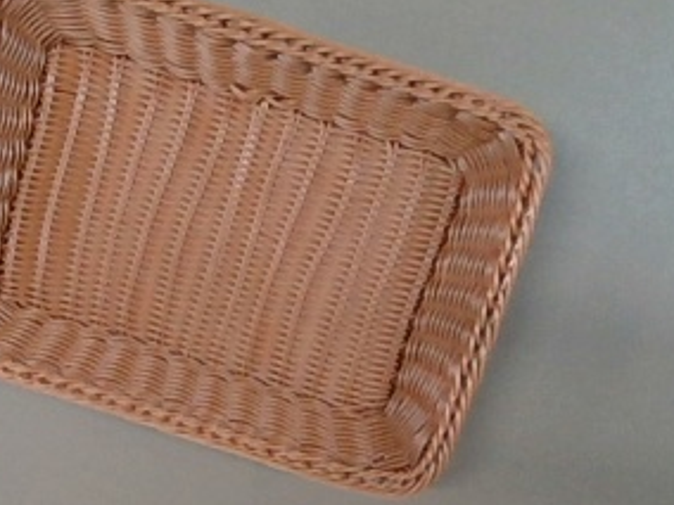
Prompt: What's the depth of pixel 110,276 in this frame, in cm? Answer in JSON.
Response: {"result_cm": 60.1}

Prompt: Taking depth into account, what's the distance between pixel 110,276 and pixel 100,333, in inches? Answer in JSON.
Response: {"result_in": 1.5}

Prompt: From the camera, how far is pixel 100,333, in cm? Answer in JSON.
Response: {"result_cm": 60.0}

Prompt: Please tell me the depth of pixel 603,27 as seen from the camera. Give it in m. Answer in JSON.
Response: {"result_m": 0.616}

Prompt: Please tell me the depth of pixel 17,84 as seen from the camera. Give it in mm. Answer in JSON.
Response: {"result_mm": 569}

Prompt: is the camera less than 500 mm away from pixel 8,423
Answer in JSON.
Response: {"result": false}

